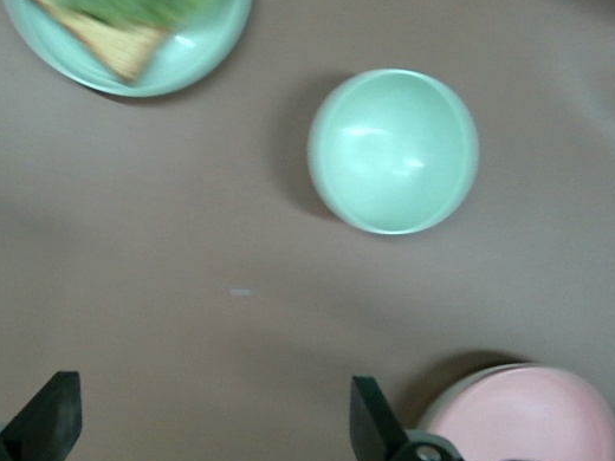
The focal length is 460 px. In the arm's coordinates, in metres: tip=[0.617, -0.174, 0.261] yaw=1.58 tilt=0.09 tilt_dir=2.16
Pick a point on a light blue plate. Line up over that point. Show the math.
Light blue plate: pixel (198, 47)
Spot straight below the gripper: (213, 284)
Error right in the picture ≈ -0.008 m
Error up in the picture ≈ 0.210 m
Picture right, in the arm's axes = (cos(yaw), sin(yaw)) = (cos(1.58), sin(1.58)) = (-0.009, 1.000)
Picture up, in the arm's axes = (-sin(yaw), cos(yaw)) = (-1.000, -0.009)
Move = error right * picture right + error up * picture up = -0.008 * (-0.009, 1.000) + 0.210 * (-1.000, -0.009) = (-0.210, -0.010) m
Target = tip + move = (0.617, -0.174) + (-0.210, -0.010) = (0.407, -0.184) m
Distance to move = sqrt((-0.210)^2 + (-0.010)^2) = 0.210 m
Lined up before the move (within 0.02 m)? 0.210 >= 0.02, so no
